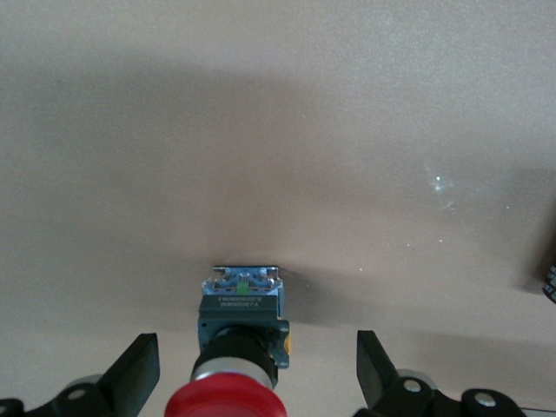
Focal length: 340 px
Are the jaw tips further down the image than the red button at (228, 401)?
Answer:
no
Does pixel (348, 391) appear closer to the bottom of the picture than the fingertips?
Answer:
yes
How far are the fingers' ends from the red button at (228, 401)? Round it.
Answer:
7 centimeters
